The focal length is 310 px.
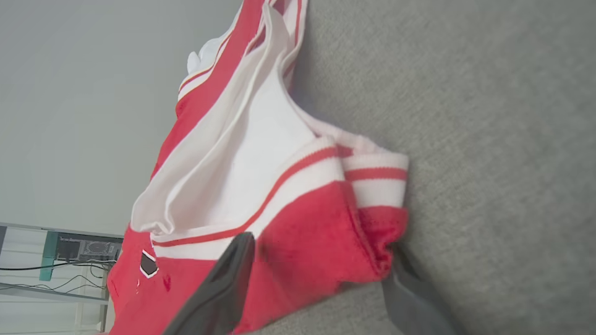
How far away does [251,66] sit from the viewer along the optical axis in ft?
0.438

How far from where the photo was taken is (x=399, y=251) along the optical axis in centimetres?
8.1

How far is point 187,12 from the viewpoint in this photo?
531mm

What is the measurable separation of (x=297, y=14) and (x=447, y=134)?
11.2cm

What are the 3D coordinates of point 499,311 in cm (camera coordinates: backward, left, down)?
(-6.1, -4.4, 3.1)

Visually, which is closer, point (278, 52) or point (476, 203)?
point (476, 203)

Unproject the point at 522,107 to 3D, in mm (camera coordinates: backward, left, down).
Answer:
(-65, -49, -13)

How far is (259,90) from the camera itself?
0.131 m

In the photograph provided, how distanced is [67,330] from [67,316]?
0.072 meters

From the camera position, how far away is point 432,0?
9.3cm

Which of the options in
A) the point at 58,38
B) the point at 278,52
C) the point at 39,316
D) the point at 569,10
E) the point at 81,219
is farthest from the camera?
the point at 39,316

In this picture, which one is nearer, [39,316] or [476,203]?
[476,203]

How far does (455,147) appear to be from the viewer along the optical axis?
76 millimetres

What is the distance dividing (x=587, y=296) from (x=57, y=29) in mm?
669

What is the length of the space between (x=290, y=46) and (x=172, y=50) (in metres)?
0.503

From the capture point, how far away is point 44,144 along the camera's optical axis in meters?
0.629

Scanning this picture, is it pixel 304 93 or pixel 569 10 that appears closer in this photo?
pixel 569 10

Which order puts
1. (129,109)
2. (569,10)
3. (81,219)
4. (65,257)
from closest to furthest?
(569,10), (129,109), (81,219), (65,257)

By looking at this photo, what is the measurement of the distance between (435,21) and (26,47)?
65.3 cm

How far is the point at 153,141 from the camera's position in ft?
2.280

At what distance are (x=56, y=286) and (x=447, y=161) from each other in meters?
1.647

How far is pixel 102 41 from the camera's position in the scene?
52.7cm

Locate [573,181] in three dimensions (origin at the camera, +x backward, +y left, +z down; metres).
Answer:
(-0.055, -0.053, 0.003)
